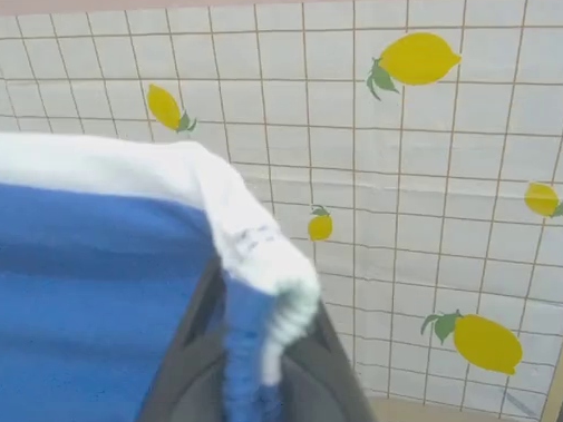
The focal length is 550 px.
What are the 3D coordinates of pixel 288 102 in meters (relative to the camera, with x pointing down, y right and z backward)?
(-0.116, 0.007, -0.598)

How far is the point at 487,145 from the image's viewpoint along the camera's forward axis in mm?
563

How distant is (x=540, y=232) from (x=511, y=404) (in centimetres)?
26.5

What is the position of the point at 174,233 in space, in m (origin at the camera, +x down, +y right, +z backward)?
(0.005, -0.023, -0.118)

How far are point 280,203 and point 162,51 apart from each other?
8.79 inches

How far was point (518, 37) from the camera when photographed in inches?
19.93

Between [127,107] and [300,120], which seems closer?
[300,120]

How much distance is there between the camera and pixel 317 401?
0.068 metres

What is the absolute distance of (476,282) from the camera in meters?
0.649

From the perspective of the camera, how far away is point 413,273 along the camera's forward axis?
2.189 feet

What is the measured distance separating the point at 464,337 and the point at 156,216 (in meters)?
0.647

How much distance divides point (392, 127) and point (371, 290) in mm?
220

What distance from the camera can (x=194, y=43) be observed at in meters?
0.590

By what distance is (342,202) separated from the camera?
64.3cm

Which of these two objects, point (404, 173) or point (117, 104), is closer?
point (404, 173)

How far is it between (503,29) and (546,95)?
7.4 centimetres

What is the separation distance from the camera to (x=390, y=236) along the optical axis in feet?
2.131

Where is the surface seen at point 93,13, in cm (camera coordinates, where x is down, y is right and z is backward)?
(-22.1, -21.0, -60.0)

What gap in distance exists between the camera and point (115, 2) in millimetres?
588

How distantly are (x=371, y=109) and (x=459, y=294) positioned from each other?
0.249m

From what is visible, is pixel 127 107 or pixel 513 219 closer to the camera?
pixel 513 219
